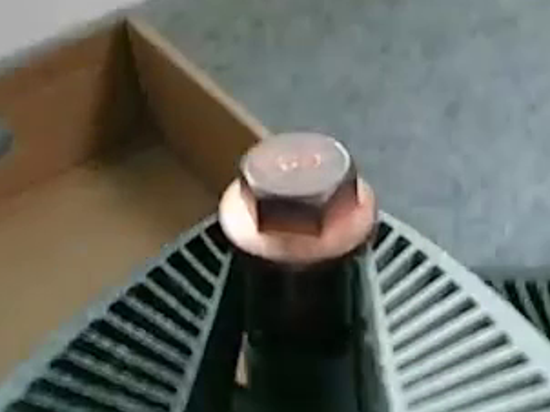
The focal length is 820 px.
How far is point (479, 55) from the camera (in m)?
0.437
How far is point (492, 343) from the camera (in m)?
0.093
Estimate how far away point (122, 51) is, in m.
0.369
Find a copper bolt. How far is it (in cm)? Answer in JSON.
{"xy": [297, 206], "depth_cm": 10.8}
